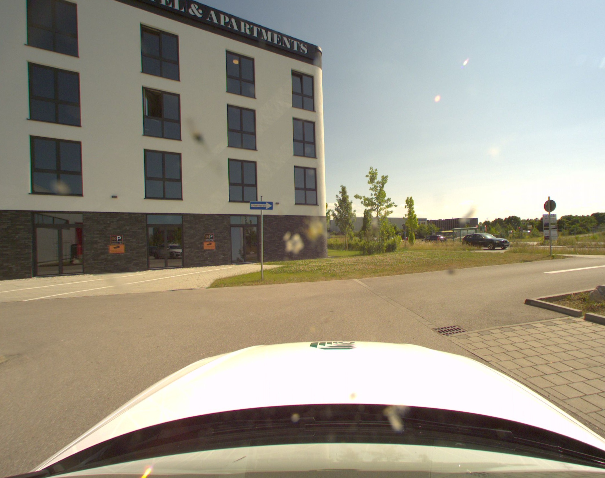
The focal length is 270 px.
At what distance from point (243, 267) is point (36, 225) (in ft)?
29.2

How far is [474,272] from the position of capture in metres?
9.14

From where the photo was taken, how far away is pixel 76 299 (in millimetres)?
7797

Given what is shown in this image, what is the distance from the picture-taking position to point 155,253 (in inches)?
593

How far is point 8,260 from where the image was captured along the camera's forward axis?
12.7m

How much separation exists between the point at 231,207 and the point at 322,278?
344 inches

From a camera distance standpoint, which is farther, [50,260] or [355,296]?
[50,260]

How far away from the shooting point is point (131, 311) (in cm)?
615

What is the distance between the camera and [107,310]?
21.1ft

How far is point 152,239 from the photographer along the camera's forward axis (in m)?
14.9

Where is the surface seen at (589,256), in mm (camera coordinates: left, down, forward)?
(-13623, 809, 11694)

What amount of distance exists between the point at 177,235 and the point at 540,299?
15621 millimetres

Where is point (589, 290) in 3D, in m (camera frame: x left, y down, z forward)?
(-6.09, 1.08, 5.24)

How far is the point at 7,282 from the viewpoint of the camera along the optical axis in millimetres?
12361

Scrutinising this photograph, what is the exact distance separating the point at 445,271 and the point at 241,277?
25.5ft

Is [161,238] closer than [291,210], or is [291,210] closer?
[161,238]

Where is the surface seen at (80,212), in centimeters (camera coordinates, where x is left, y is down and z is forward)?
(1014, -123, 1372)

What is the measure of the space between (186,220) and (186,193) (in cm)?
148

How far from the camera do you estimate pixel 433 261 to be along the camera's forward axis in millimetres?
12273

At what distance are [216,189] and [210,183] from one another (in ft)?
1.33
